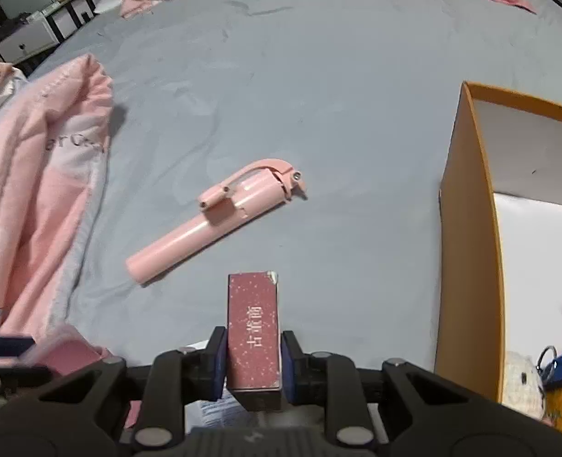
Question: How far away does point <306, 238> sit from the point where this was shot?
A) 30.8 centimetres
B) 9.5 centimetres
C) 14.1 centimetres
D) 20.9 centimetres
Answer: A

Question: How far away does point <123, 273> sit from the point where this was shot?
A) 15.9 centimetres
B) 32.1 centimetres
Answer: B

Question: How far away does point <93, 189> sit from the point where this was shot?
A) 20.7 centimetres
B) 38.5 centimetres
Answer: B

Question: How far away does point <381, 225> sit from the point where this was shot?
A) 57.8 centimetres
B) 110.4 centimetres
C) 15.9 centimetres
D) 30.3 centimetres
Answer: D

